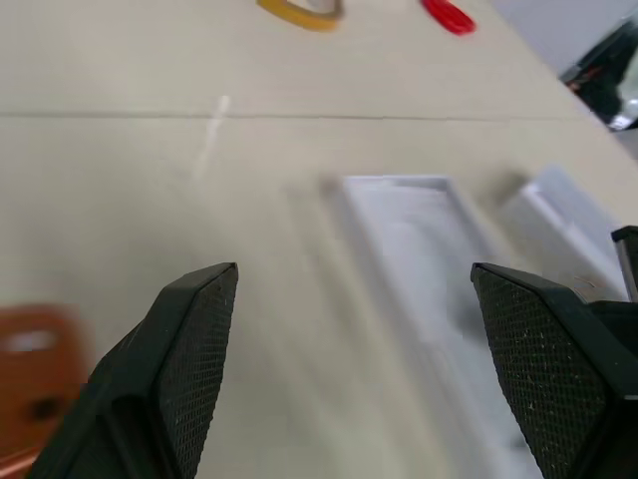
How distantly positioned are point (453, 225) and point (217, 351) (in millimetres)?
216

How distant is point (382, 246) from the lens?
8.80 inches

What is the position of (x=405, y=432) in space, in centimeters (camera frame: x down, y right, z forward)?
(8.3, 3.7, 16.8)

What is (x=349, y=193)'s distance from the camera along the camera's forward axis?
0.778 ft

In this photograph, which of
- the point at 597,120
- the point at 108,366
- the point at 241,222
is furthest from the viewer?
the point at 597,120

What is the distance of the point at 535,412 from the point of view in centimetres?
7.3

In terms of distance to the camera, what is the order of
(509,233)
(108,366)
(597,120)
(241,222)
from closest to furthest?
(108,366) → (241,222) → (509,233) → (597,120)

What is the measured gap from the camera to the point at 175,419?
0.063 meters

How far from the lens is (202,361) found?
75 mm

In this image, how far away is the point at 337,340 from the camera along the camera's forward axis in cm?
17.8

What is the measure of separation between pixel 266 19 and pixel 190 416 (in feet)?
1.057

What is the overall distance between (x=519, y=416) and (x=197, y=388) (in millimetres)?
64

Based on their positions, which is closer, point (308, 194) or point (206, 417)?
point (206, 417)

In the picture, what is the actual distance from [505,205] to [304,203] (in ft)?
0.625

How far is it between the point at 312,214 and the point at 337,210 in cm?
1.8

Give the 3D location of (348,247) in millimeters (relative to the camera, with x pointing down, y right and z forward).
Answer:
(4, 16, 212)

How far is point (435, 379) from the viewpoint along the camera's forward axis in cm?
19.0

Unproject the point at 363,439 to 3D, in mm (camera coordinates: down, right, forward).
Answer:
(80, 18, 157)

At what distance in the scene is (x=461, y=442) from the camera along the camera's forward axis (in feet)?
0.581

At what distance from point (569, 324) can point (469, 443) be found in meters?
0.140

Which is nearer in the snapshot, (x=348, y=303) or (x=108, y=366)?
(x=108, y=366)

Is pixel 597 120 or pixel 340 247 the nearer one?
pixel 340 247

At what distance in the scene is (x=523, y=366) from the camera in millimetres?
78
